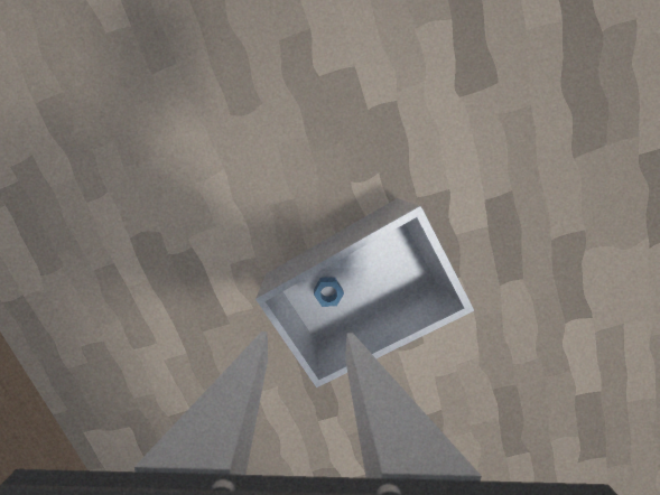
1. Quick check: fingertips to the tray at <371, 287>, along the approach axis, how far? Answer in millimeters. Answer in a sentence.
The axial distance from the jaws to the tray at <371, 287> is 61 millimeters.
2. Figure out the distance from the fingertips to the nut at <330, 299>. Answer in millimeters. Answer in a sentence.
The distance separating the nut at <330, 299> from the fingertips is 58 millimeters.
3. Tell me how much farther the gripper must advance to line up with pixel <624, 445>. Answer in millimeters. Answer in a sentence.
In the pointing direction, the distance still to close between the jaws and pixel <624, 445> is 61 millimeters.
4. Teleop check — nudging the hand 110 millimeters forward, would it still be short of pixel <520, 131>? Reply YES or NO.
NO.
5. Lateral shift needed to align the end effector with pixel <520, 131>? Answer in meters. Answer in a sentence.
Seen from the wrist camera, pixel <520, 131> is offset from the fingertips by 0.118 meters to the right.
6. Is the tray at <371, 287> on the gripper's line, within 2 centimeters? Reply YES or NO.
NO.
